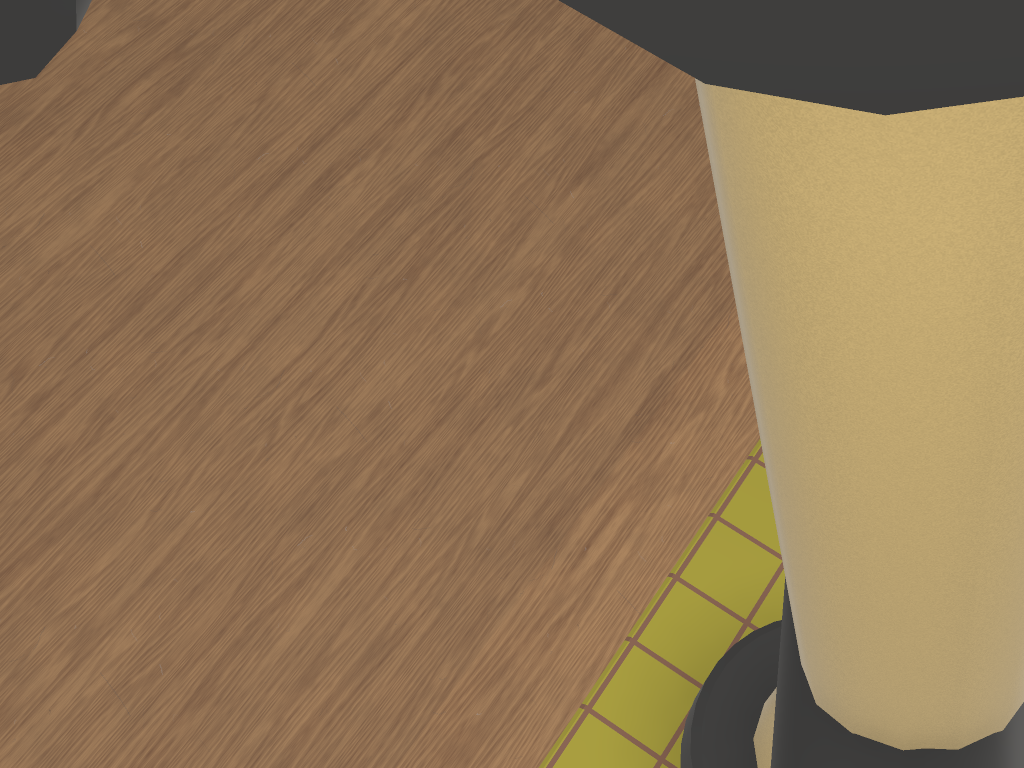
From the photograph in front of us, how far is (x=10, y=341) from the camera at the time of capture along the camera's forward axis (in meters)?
1.472

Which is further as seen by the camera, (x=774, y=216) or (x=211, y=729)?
(x=211, y=729)

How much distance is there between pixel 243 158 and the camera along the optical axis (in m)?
1.623

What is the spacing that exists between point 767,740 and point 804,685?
0.096 m

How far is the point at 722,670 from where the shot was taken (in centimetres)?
56.0

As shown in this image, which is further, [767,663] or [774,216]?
[767,663]

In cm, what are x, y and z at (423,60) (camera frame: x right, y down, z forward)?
(-12.0, -43.8, 172.3)

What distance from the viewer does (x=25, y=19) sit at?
26.3 centimetres

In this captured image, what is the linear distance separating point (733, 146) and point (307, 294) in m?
1.352

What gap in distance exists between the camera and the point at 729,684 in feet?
1.827

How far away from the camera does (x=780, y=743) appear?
441 mm

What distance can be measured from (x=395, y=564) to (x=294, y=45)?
769mm

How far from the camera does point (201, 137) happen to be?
163.7 centimetres

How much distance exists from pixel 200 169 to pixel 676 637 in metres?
1.180

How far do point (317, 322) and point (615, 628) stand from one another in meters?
0.503

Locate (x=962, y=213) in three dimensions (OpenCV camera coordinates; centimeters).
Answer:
(6.7, -2.5, 18.8)

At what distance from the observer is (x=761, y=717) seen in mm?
545

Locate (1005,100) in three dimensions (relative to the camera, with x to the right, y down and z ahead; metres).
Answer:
(0.066, -0.038, 0.169)

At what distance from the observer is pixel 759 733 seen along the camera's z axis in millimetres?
535

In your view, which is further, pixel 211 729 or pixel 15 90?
pixel 15 90

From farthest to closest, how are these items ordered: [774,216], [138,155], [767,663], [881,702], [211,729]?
1. [138,155]
2. [211,729]
3. [767,663]
4. [881,702]
5. [774,216]

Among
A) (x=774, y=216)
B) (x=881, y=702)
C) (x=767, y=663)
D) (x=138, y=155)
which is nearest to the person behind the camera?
(x=774, y=216)

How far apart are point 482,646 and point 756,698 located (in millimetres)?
785
